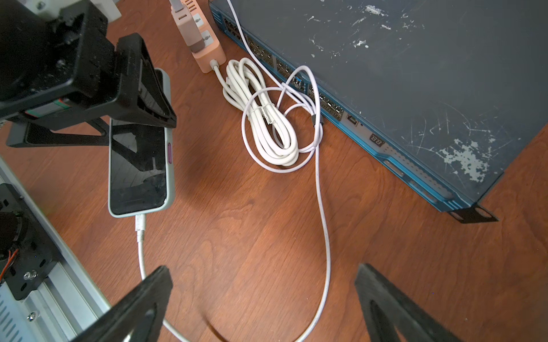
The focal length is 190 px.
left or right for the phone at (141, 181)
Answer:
Left
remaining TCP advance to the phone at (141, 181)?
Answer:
10.8 cm
